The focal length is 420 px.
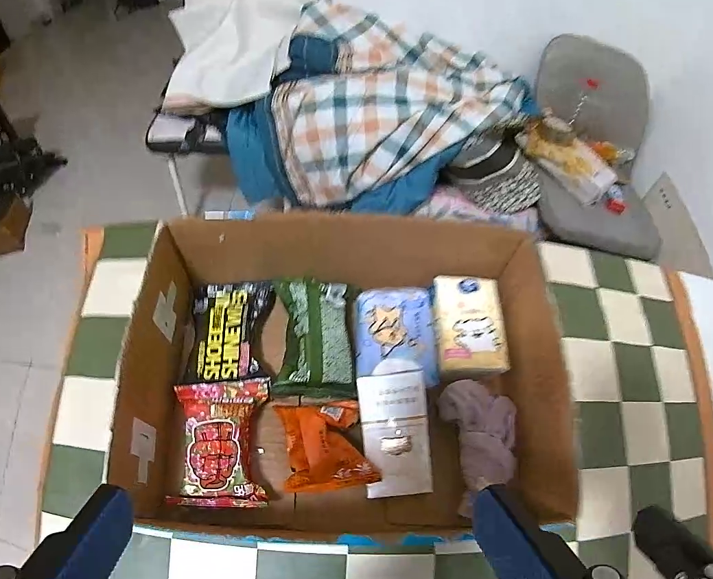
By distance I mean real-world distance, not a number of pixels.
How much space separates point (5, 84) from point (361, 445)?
11.761ft

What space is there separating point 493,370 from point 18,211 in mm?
1785

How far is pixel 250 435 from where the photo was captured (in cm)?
34.8

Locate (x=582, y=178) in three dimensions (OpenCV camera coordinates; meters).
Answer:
(0.586, -0.308, 0.955)

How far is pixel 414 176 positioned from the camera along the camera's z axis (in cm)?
95.5

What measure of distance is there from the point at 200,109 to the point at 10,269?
1030 millimetres

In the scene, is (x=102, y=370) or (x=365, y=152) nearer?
(x=102, y=370)

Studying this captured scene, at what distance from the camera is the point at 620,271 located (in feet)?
1.674

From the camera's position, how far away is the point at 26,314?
115.0cm

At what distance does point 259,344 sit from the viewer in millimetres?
395

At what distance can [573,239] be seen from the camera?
38.05 inches

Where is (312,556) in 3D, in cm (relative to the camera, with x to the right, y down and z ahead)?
(-3.3, 22.6, 30.5)

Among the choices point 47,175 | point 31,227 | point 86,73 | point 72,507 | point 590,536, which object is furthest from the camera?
point 86,73

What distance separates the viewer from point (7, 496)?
83.1 centimetres

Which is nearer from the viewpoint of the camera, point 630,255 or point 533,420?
point 533,420

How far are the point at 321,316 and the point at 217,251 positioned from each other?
0.115 metres

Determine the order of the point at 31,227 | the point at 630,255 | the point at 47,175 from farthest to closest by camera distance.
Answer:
the point at 47,175 → the point at 31,227 → the point at 630,255

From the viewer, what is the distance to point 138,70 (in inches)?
78.21

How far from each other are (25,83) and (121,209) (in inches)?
77.07

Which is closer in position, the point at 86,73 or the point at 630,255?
the point at 630,255

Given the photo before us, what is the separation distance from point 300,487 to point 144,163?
1633mm

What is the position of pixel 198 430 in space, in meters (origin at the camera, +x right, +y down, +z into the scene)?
(-0.130, 0.115, 0.317)

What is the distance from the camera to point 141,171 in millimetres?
1517
